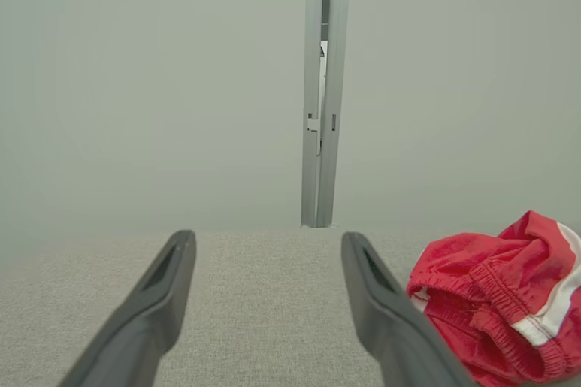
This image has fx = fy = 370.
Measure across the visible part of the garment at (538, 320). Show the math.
Physical size ≈ 14.1 cm
Endpoints: (470, 233), (579, 372)
Apparent size = √((579 - 470)² + (372 - 233)²) = 177 px
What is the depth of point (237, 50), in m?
0.744
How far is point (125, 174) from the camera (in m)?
0.836
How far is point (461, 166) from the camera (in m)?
0.852
